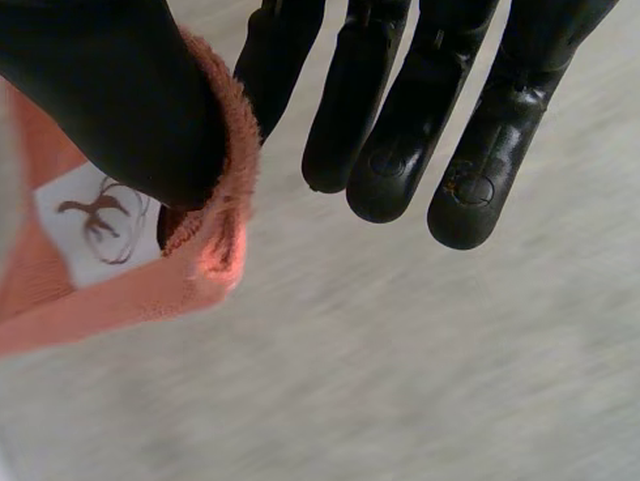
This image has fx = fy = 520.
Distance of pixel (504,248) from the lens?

54 cm

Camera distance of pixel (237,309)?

53 cm

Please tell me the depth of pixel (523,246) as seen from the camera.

54 cm

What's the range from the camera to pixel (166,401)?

52 cm

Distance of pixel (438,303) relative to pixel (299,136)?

23 cm

